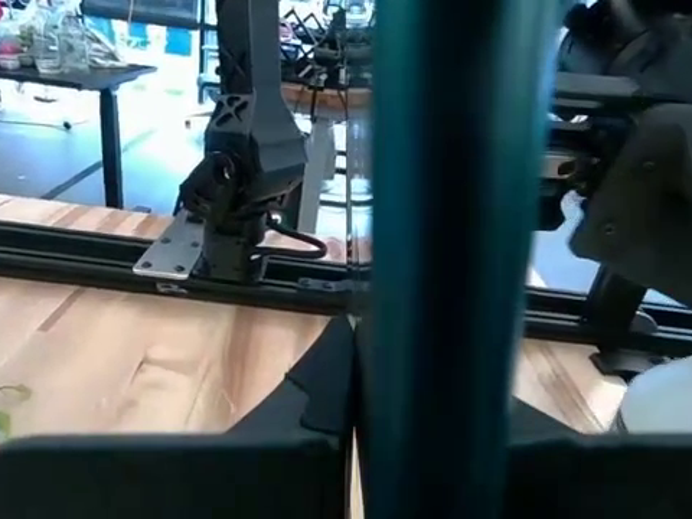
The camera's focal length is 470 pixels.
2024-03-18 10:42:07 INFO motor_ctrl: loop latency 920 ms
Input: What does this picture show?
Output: A close-up view from a gripper shows a dark teal object held in front of the camera, with a wooden tabletop and black robotic equipment behind it.
Input: What's the range from the camera to the point at (456, 247), in centimetres? Leave out the unit.
Output: 4.6
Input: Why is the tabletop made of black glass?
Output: The tabletop isn't black glass; it has a light, wood-grain surface.
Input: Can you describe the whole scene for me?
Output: A blurry, dark teal object fills much of the view close to the camera, above black gripper parts. Behind it is a light wooden tabletop with a black rail along its edge and black robotic equipment mounted there. Further back, a room with a pale floor holds another table with clear containers on it.
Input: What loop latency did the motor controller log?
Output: The logged loop latency was 920 ms.
Input: Guess how far point (92, 454) is from the lens. Give it in centimetres. Leave out the unit.
Output: 3.4
